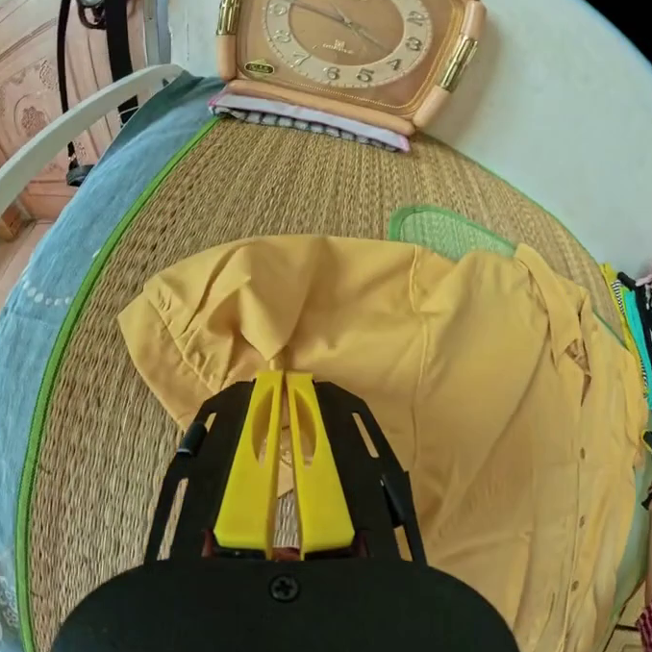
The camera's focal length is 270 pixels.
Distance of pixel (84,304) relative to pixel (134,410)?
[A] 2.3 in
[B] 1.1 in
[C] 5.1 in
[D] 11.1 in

C

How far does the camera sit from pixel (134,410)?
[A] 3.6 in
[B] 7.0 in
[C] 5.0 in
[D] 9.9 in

B

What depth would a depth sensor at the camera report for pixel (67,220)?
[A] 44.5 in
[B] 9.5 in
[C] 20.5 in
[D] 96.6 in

B

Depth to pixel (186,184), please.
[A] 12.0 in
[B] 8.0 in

A

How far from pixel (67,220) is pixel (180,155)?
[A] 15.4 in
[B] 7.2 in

B

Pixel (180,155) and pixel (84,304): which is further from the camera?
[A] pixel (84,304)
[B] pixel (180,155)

B

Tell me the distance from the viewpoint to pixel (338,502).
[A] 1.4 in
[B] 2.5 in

B

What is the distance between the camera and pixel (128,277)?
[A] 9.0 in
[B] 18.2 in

A

